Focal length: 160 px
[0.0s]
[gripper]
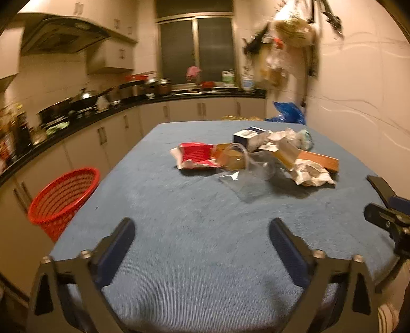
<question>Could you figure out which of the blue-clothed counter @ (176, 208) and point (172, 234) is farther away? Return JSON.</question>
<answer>{"estimate": "blue-clothed counter @ (176, 208)"}</answer>
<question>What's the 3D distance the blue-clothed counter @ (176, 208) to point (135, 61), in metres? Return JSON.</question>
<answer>{"estimate_m": 2.43}</answer>
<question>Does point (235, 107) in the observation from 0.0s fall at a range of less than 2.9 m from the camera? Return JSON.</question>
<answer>{"estimate": true}</answer>
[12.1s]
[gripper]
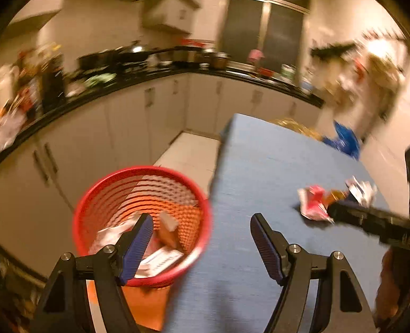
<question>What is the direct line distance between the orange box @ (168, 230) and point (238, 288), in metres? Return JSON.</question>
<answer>{"estimate_m": 0.12}</answer>
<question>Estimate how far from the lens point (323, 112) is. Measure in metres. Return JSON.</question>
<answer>{"estimate_m": 1.24}</answer>
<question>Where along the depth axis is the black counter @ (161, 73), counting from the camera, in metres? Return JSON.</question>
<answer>{"estimate_m": 1.00}</answer>
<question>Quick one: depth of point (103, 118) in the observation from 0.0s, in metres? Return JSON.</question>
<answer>{"estimate_m": 1.04}</answer>
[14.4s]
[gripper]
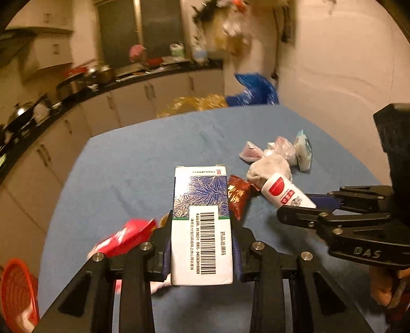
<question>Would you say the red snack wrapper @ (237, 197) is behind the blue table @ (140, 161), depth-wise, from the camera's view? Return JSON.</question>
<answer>{"estimate": false}</answer>
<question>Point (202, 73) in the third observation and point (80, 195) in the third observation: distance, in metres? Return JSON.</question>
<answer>{"estimate_m": 1.43}</answer>
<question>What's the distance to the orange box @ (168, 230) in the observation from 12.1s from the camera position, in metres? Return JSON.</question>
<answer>{"estimate_m": 0.21}</answer>
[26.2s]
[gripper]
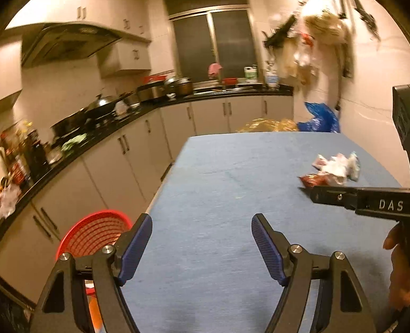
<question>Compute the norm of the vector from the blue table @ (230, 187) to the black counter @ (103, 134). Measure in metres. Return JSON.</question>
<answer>{"estimate_m": 0.88}</answer>
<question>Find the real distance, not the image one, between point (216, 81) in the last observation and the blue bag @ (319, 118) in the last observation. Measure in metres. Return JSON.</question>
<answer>{"estimate_m": 1.54}</answer>
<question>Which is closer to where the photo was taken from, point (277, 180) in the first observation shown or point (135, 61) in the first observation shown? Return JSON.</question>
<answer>{"estimate": "point (277, 180) in the first observation shown"}</answer>
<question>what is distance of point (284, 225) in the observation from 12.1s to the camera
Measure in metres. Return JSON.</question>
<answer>{"estimate_m": 0.23}</answer>
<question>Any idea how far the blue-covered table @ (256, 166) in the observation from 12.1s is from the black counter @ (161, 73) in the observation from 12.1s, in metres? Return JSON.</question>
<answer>{"estimate_m": 1.03}</answer>
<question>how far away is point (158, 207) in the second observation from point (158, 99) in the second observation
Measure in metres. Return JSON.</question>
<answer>{"estimate_m": 1.04}</answer>
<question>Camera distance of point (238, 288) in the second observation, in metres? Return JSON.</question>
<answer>{"estimate_m": 0.15}</answer>
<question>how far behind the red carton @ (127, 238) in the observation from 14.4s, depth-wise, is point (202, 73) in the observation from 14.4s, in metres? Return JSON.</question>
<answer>{"estimate_m": 1.18}</answer>
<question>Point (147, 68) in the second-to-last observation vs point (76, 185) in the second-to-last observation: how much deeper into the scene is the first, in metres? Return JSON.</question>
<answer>{"estimate_m": 1.23}</answer>
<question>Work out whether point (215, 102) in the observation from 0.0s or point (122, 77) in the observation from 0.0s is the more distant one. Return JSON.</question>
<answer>{"estimate": "point (122, 77) in the observation from 0.0s"}</answer>
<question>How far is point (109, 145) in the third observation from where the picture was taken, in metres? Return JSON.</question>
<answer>{"estimate_m": 0.37}</answer>
